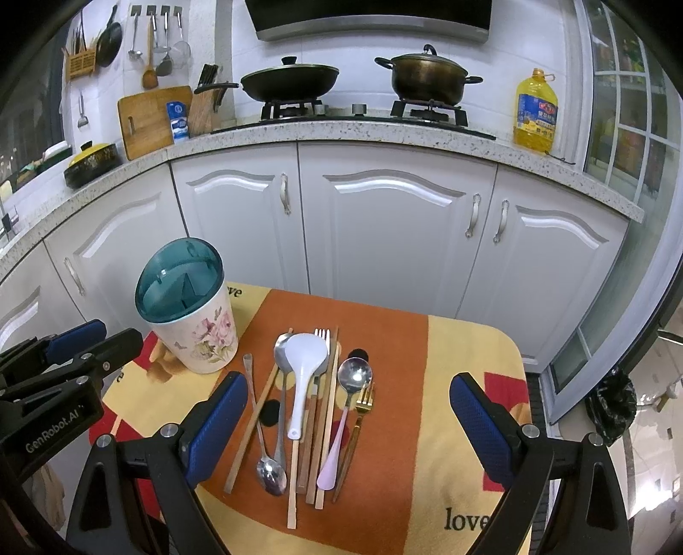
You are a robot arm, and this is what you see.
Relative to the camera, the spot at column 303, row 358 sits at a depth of 317 mm.
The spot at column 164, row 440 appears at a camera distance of 59 mm.
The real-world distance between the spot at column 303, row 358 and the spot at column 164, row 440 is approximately 259 mm.
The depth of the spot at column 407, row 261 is 647 mm.
